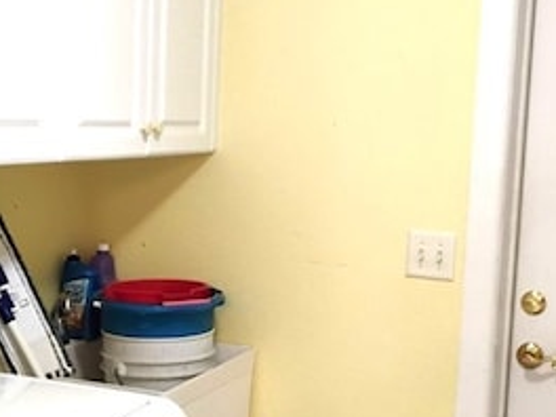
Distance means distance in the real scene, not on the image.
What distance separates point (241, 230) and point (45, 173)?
0.51 m

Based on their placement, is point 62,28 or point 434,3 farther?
point 434,3

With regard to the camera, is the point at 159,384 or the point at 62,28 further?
the point at 159,384

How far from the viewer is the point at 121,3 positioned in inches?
91.1

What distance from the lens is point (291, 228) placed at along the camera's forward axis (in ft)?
9.10

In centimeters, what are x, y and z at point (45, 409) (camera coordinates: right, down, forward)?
(-38, 33, 177)

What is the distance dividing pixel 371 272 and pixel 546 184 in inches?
18.2

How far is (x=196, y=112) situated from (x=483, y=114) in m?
0.68

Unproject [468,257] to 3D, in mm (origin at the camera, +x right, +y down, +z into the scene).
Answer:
(442, 116, 2604)

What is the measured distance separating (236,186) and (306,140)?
221 millimetres

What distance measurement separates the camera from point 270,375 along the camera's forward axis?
9.23 ft

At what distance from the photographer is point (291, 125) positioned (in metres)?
2.75

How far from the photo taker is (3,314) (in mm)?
2348

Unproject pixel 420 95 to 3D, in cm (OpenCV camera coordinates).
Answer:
(33, -26, 264)

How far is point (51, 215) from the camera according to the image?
2.79 metres

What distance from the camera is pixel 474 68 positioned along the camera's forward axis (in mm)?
2584

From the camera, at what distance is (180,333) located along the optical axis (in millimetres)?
2559

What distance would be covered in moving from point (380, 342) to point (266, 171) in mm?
509

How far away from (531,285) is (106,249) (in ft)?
3.55

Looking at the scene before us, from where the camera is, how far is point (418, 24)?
8.63ft
